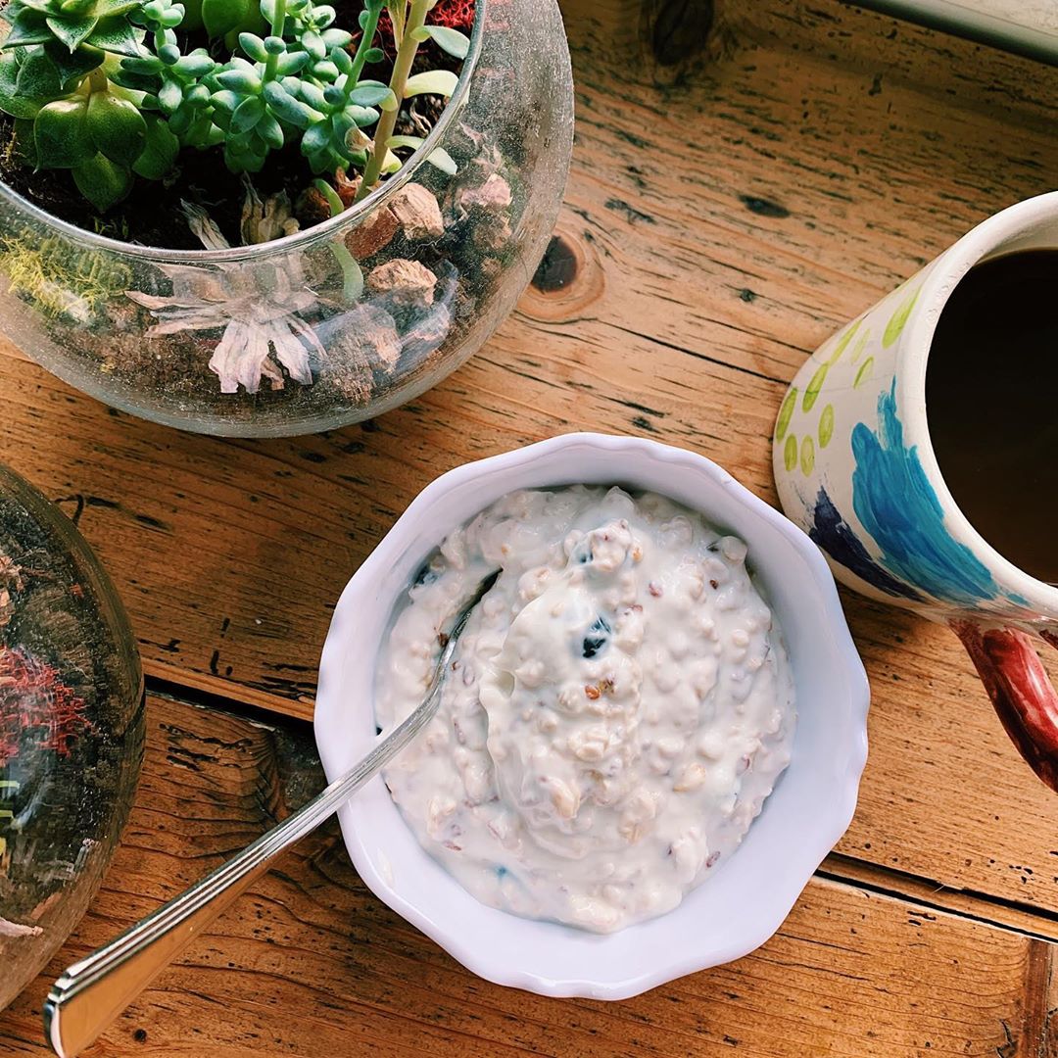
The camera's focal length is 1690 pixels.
the white ceramic bowl located at (772, 832) / the overnight oats located at (590, 704) distance: 6.9cm.
shallower of the spot at (390, 480) and the spot at (577, 623): The spot at (577, 623).
3D dist the spot at (752, 800) to the spot at (577, 623): 7.0cm.
the white ceramic bowl located at (772, 832) range from camera: 43.3cm.
the spot at (548, 121) to the spot at (390, 480) straight line: 11.5cm.
the overnight oats camera distance: 40.0cm.
